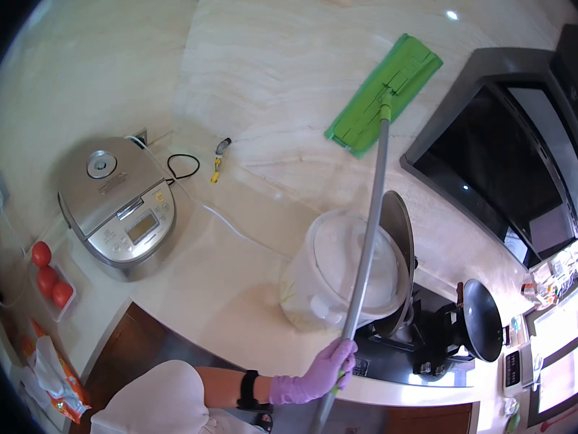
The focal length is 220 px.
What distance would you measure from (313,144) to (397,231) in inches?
14.51

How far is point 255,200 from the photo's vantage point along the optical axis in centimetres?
81.8

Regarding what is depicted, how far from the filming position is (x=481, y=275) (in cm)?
75.6

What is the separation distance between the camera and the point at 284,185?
32.18 inches

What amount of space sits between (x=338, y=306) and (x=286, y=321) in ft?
0.728

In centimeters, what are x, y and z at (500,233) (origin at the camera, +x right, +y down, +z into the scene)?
(179.6, 15.3, 123.9)

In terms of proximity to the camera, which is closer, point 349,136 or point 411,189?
point 349,136

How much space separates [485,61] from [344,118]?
17.06 inches

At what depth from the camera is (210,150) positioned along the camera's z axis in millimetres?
802

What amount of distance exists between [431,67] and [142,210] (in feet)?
2.496

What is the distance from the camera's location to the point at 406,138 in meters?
0.562

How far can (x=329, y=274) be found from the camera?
16.07 inches

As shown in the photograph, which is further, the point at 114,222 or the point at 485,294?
the point at 485,294

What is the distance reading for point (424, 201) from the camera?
25.97 inches

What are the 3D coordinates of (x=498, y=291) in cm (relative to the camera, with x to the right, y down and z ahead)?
(116.8, 43.4, 77.6)

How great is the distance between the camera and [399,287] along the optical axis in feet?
1.469

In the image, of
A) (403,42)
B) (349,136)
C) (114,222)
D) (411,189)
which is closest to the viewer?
(114,222)

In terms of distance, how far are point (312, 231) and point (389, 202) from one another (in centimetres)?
22.7

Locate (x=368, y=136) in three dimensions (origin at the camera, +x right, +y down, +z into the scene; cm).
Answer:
(22.4, -22.9, 57.3)

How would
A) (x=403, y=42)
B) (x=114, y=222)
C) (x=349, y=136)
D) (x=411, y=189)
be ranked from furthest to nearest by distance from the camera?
(x=411, y=189)
(x=349, y=136)
(x=403, y=42)
(x=114, y=222)

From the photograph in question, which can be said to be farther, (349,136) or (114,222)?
(349,136)

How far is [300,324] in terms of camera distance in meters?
0.509

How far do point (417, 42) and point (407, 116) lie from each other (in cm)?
22.7
